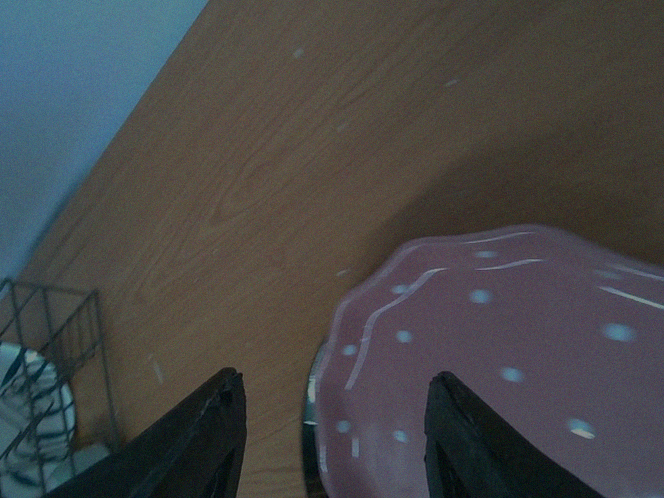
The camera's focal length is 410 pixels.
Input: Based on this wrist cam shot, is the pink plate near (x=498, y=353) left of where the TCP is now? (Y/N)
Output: N
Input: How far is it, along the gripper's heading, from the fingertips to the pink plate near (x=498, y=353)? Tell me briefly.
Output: 6.4 cm or so.
